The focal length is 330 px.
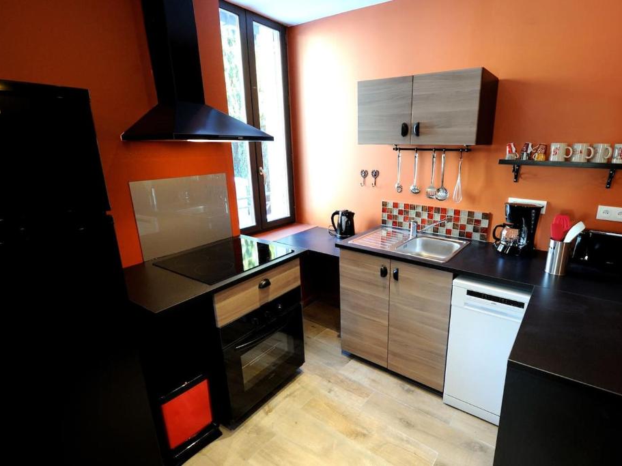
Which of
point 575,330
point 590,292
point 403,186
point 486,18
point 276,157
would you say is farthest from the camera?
point 276,157

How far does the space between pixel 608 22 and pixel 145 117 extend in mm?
2484

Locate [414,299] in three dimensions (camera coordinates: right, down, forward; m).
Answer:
(0.64, 0.41, 2.00)

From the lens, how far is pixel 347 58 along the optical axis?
2.71 m

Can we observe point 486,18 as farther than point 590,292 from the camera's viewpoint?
Yes

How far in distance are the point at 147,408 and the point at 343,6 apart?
114 inches

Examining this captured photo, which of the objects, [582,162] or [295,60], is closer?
[582,162]

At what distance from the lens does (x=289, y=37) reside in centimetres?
300

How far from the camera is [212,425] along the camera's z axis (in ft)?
6.13

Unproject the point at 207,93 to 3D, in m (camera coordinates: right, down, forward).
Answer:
(-0.68, -0.92, 2.17)

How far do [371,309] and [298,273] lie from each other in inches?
22.7

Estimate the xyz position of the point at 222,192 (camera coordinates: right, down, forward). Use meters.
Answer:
(-0.63, -0.29, 2.35)

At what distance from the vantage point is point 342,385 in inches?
87.7

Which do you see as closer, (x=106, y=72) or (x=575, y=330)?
(x=575, y=330)

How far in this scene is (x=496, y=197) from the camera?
2.19 metres

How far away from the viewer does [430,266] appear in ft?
6.19

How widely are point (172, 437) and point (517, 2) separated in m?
3.10

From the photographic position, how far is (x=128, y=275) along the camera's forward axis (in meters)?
1.82

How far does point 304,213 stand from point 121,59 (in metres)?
2.01

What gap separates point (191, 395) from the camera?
170 cm

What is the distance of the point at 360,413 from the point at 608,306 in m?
1.41

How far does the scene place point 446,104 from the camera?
1920 millimetres

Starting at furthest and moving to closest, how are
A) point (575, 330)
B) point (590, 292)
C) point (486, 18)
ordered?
point (486, 18)
point (590, 292)
point (575, 330)
